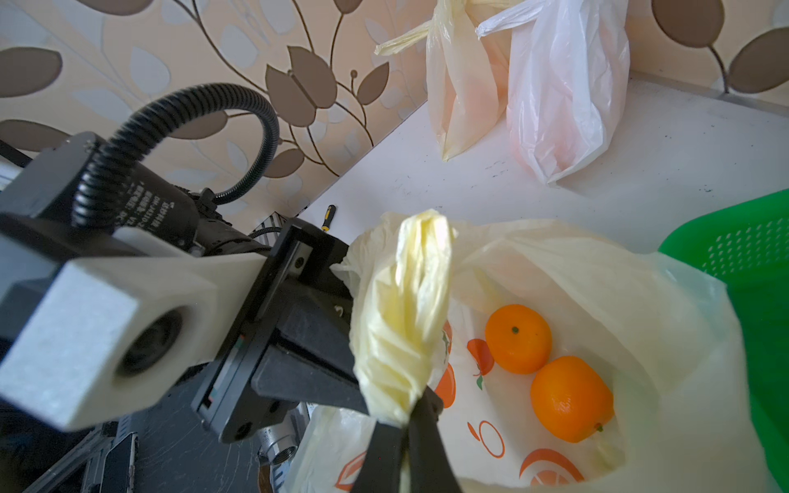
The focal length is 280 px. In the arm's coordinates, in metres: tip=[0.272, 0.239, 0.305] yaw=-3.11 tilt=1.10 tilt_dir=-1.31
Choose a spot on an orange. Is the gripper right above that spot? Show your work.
Orange: pixel (571, 394)
Going straight down, the gripper lands at: (402, 399)
Error right in the image ≈ 0.069 m
Error up in the image ≈ 0.023 m
Image right, in the arm's axes = (cos(yaw), sin(yaw)) = (cos(-3.11), sin(-3.11)) = (-1.000, -0.032)
Image up, in the arm's axes = (-sin(yaw), cos(yaw)) = (0.032, -1.000)
Move = error right × image right + error up × image up = 0.069 × (-1.000, -0.032) + 0.023 × (0.032, -1.000) = (-0.068, -0.025) m
Target = tip + move = (0.272, 0.239) + (-0.068, -0.025) = (0.204, 0.214) m
Distance to move = √((-0.068)² + (-0.025)²) = 0.072 m
Lined up (within 0.02 m)? 0.072 ≥ 0.02, so no
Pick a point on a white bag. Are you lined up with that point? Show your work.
White bag: pixel (571, 48)
Going straight down, the gripper lands at: (402, 399)
Error right in the image ≈ 0.164 m
Error up in the image ≈ 0.359 m
Image right, in the arm's axes = (cos(yaw), sin(yaw)) = (cos(-3.11), sin(-3.11)) = (-1.000, -0.032)
Image up, in the arm's axes = (-sin(yaw), cos(yaw)) = (0.032, -1.000)
Move = error right × image right + error up × image up = 0.164 × (-1.000, -0.032) + 0.359 × (0.032, -1.000) = (-0.153, -0.364) m
Target = tip + move = (0.272, 0.239) + (-0.153, -0.364) = (0.119, -0.125) m
Distance to move = √((-0.153)² + (-0.364)²) = 0.395 m
Lined up (within 0.02 m)? 0.395 ≥ 0.02, so no
